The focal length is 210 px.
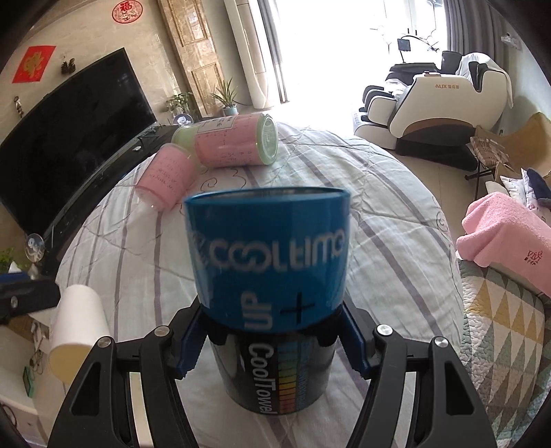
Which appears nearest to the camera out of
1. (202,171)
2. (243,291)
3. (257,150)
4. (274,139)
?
(243,291)

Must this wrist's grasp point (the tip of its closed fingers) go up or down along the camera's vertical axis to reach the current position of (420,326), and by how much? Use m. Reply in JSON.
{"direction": "down", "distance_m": 0.027}

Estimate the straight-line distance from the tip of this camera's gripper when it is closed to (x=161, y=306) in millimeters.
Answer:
106

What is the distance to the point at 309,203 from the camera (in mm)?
61

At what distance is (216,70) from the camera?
1.74 meters

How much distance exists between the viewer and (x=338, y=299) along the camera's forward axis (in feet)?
0.27

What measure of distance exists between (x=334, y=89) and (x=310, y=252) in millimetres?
3251

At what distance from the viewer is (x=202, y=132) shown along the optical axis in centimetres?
23.0

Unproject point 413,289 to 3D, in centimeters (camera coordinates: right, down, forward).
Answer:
(10.6, 4.0, 13.0)

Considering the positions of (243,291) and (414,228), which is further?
(414,228)

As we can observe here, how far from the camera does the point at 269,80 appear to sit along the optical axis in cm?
203.2

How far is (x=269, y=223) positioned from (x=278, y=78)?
283.4cm

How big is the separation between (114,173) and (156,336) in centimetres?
168.5

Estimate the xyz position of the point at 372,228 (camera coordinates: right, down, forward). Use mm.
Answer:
(86, -7, 169)

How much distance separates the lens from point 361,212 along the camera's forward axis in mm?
183

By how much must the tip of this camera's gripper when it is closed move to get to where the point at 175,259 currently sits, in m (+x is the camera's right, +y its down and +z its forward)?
(-0.095, -0.014, 0.062)

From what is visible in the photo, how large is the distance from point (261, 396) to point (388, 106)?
1.62 metres

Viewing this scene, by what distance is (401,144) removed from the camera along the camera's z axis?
1.24 meters

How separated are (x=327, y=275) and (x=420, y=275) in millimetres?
118

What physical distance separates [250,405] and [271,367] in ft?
0.13

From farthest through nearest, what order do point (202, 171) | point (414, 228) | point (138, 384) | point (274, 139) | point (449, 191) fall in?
1. point (449, 191)
2. point (202, 171)
3. point (274, 139)
4. point (414, 228)
5. point (138, 384)

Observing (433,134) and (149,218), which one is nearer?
(149,218)

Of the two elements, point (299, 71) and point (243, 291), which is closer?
point (243, 291)

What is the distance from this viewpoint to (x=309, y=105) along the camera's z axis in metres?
2.17

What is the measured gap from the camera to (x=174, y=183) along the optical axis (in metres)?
0.22

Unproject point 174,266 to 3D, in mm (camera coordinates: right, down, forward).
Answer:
(-93, 29, 186)

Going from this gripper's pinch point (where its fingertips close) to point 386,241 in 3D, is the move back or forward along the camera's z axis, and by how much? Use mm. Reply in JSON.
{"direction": "forward", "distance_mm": 29}
